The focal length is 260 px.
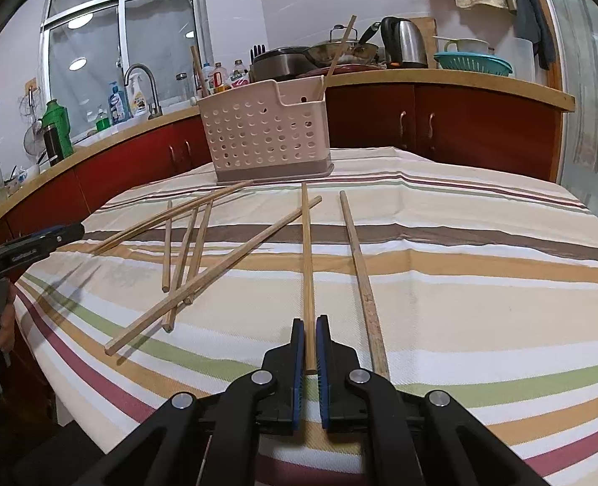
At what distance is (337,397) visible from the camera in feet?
0.219

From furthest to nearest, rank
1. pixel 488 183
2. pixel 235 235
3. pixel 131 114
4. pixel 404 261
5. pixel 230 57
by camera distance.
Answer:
pixel 230 57, pixel 131 114, pixel 488 183, pixel 235 235, pixel 404 261

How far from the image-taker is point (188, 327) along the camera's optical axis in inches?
5.68

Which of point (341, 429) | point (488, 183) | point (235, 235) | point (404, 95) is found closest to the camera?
point (341, 429)

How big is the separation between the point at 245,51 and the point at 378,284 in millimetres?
1884

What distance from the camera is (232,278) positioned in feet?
0.592

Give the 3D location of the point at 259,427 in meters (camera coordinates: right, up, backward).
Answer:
(-0.012, -0.053, -0.060)

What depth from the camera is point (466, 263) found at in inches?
5.92

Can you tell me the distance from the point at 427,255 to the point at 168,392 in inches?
7.19

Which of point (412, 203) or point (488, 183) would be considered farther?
point (488, 183)

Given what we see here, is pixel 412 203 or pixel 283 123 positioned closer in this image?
pixel 412 203

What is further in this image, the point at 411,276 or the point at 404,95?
the point at 404,95

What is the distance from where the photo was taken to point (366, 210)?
0.237m

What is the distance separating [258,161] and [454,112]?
1.633 feet

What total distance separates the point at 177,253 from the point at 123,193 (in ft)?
1.760

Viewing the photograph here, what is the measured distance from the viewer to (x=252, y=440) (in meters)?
0.050

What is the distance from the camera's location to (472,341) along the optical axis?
0.102 metres

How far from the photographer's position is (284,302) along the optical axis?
0.152m

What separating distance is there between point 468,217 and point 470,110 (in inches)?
18.12

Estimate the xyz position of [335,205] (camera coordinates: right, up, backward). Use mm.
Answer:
(37, 39, -260)

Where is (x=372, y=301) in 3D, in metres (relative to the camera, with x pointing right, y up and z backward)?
(0.040, -0.032, -0.135)

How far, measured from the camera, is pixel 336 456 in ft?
0.235

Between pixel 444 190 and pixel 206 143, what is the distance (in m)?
0.917
